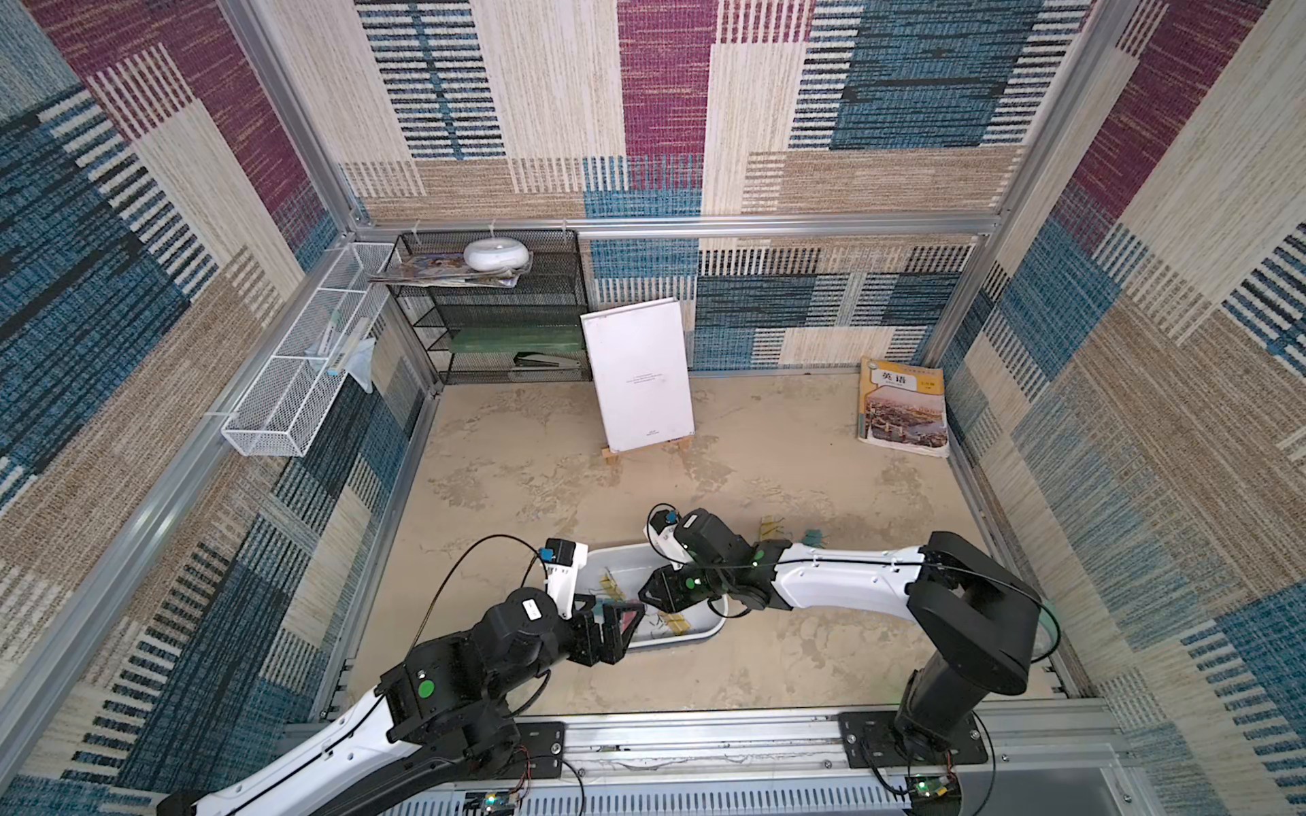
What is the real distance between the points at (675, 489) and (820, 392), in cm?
43.2
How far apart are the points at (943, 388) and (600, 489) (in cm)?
80.3
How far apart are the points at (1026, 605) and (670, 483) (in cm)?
64.7
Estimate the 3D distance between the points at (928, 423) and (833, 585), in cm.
70.6
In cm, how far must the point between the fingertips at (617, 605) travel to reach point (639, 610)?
5.4
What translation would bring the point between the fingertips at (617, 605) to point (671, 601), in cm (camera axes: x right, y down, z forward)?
7.4, 0.4, 2.7
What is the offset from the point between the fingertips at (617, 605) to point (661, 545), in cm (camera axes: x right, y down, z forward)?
6.0, -6.4, 8.3
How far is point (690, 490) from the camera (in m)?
1.032
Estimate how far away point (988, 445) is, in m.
1.047
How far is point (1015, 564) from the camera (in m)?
0.972
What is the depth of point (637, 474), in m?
1.054
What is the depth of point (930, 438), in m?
1.086
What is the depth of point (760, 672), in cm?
82.2
